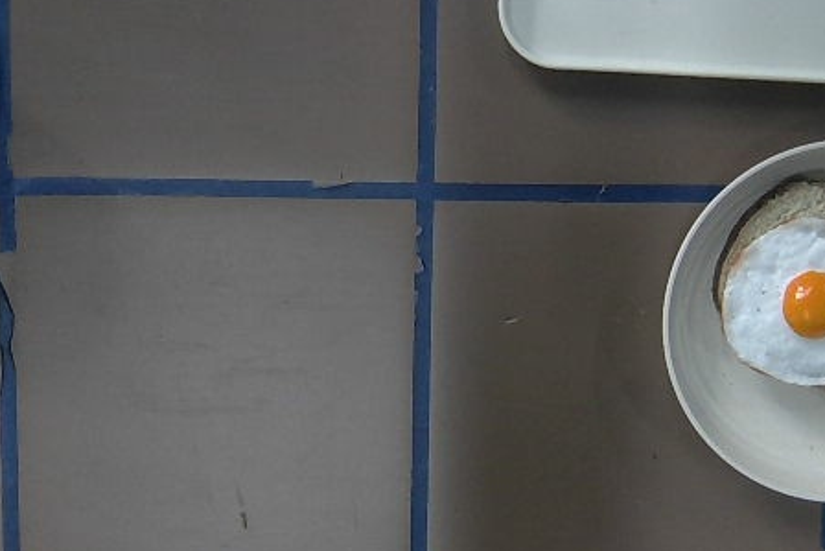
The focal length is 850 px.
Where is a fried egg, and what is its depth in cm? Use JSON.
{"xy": [807, 292], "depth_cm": 45.4}
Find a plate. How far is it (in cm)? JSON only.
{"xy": [796, 439], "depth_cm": 49.0}
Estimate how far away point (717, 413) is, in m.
0.482
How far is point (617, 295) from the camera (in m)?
0.491
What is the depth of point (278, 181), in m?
0.488
